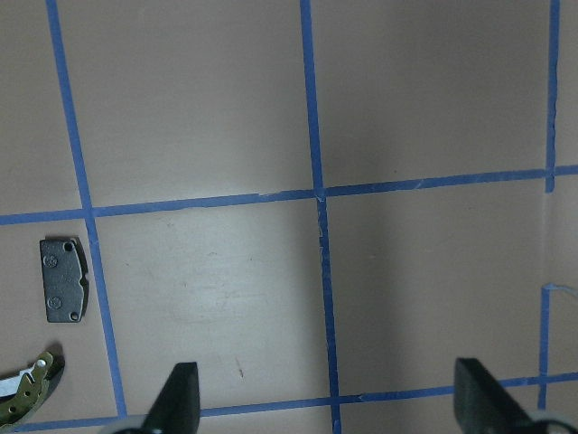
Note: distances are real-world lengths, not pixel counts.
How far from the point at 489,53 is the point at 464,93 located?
44mm

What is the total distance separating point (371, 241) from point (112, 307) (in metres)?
0.291

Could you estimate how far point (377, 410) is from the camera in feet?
1.625

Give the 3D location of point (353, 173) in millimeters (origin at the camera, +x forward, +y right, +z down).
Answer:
(438, 59, -45)

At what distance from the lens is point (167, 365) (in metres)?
0.476

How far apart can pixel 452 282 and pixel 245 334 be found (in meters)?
0.236

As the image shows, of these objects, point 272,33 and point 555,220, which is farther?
point 555,220

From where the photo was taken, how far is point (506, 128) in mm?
432

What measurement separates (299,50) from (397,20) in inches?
3.90

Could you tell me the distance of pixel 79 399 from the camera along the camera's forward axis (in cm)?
48.0

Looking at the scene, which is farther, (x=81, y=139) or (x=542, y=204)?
(x=542, y=204)

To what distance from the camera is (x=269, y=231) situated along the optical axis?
1.470 feet

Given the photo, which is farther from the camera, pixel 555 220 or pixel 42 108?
pixel 555 220

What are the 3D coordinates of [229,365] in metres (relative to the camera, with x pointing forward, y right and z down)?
(0.478, -0.076, 0.169)

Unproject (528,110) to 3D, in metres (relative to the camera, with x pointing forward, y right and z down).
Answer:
(0.429, 0.236, -0.107)

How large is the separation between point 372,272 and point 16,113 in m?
0.397

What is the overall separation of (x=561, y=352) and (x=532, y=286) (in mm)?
92

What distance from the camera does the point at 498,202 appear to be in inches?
17.64

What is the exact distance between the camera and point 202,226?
0.445 m

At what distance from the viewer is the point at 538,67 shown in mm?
420

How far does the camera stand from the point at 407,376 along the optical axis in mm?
487
